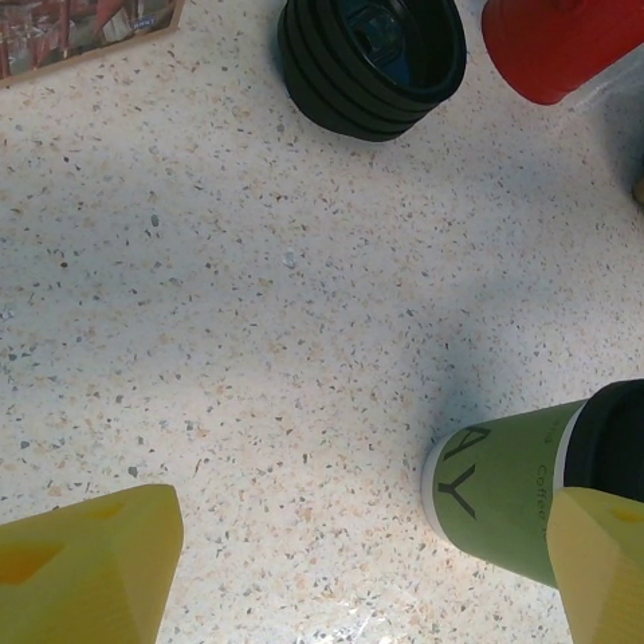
1. Across and up/down, how far is the red cup from where the TCP is pointing?
Right 4.7 inches / up 3.1 inches.
2. if the hand moves 5 inches straight ahead, does it still fall short of the red cup
(yes/no)
Yes.
